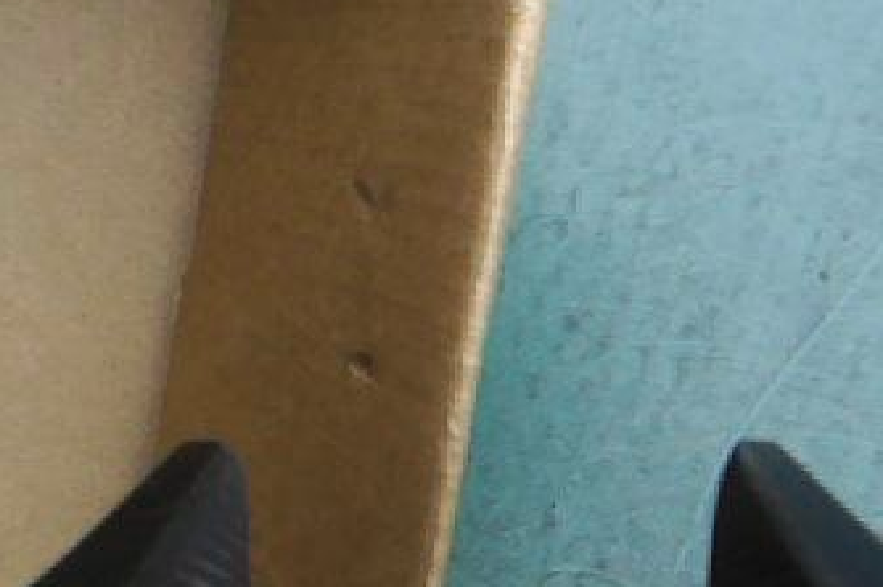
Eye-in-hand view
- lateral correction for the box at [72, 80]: 7.8 cm left
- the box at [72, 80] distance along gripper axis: 14.5 cm
